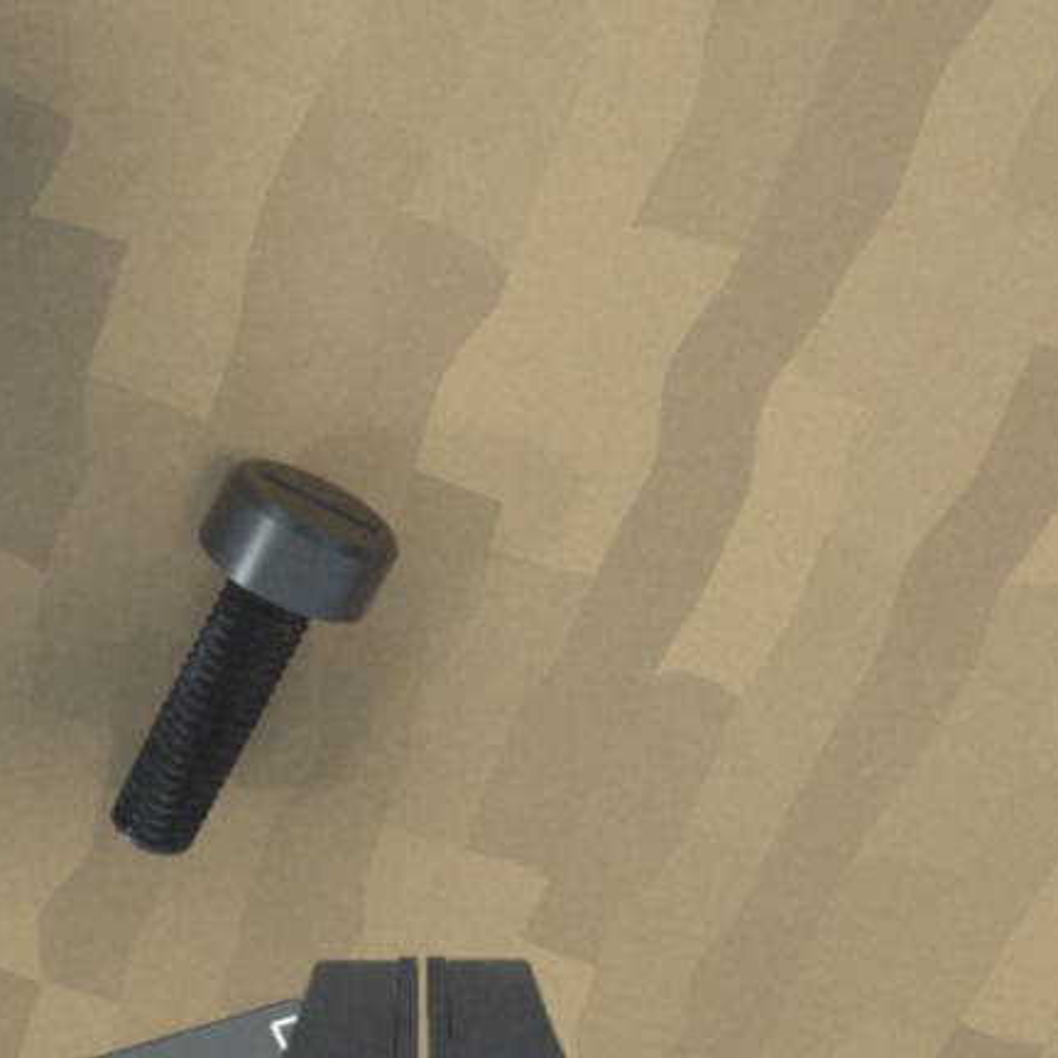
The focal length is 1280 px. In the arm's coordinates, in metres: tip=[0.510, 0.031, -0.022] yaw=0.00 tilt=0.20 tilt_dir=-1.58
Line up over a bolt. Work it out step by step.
Bolt: pixel (248, 637)
Going straight down, the gripper lands at: (420, 655)
Error right in the image ≈ -0.021 m
Error up in the image ≈ 0.009 m
Image right, in the arm's axes = (cos(yaw), sin(yaw)) = (cos(0.00), sin(0.00)) = (1.000, 0.000)
Image up, in the arm's axes = (-sin(yaw), cos(yaw)) = (0.000, 1.000)
Move = error right × image right + error up × image up = -0.021 × (1.000, 0.000) + 0.009 × (0.000, 1.000) = (-0.021, 0.009) m
Goal = tip + move = (0.510, 0.031) + (-0.021, 0.009) = (0.489, 0.040) m
Distance to move = √((-0.021)² + 0.009²) = 0.023 m
Lined up before the move (within 0.02 m)? 0.023 ≥ 0.02, so no
